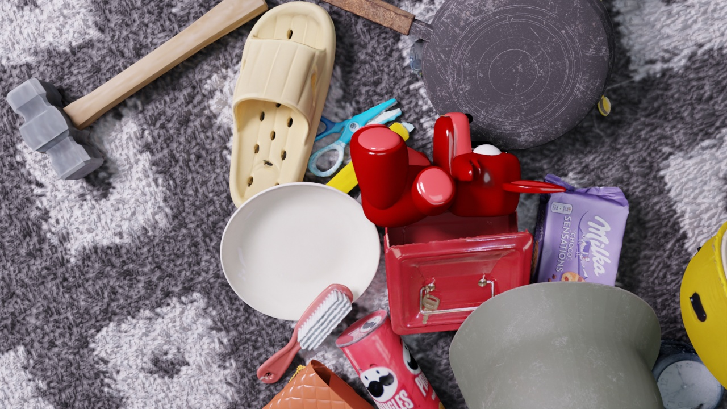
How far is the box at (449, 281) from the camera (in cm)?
60.4
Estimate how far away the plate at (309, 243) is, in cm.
61.1
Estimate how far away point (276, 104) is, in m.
0.555
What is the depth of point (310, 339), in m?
0.612
